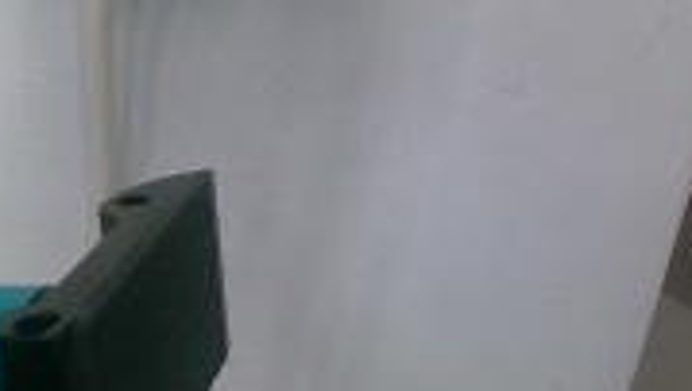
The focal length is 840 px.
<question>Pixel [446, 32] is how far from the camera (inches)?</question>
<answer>9.4</answer>
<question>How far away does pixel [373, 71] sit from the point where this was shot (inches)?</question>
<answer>9.5</answer>
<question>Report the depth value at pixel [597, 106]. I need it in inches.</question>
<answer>9.5</answer>
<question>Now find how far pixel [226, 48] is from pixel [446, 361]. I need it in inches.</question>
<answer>4.5</answer>
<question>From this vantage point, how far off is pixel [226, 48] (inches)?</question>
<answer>9.4</answer>
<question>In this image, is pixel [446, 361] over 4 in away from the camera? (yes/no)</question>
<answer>Yes</answer>
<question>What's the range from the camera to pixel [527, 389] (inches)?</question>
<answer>10.3</answer>
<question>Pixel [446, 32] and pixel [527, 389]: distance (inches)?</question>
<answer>4.5</answer>
